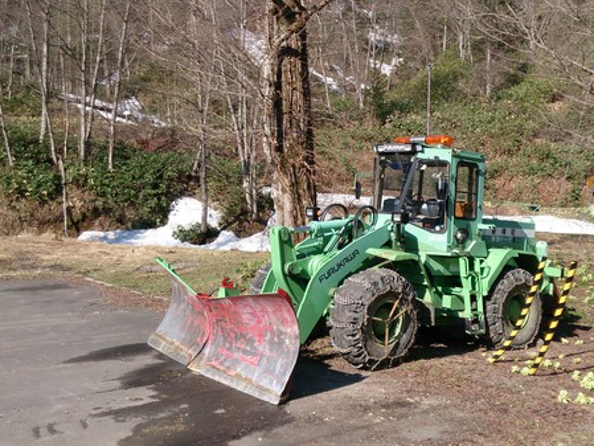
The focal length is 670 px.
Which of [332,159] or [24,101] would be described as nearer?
[332,159]

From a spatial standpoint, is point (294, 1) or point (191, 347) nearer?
point (191, 347)

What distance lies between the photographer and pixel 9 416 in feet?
21.6

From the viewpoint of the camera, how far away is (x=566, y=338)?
33.4 ft

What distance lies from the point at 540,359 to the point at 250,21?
10.1 metres

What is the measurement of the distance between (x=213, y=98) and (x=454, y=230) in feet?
72.1

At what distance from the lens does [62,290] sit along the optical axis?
15044 millimetres

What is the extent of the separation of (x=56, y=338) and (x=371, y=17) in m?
41.9

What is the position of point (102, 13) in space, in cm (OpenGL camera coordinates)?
(-825, 888, -2903)

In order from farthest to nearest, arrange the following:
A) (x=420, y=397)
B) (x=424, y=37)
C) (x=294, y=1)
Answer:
(x=424, y=37)
(x=294, y=1)
(x=420, y=397)

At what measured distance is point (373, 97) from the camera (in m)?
41.7

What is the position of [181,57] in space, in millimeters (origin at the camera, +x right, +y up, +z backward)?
(-2866, 4127, -16965)

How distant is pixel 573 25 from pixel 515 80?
131ft

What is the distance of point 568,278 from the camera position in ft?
27.9

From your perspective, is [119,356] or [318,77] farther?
[318,77]

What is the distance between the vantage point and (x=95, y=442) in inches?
229

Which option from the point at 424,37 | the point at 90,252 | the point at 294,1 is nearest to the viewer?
the point at 294,1

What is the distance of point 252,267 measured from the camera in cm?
1546

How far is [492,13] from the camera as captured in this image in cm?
821

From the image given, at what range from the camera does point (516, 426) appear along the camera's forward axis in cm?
618

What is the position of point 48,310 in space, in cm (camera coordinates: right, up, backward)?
(-456, -160, -1258)

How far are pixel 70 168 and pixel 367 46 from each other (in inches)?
1129

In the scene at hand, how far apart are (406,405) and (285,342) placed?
55.0 inches
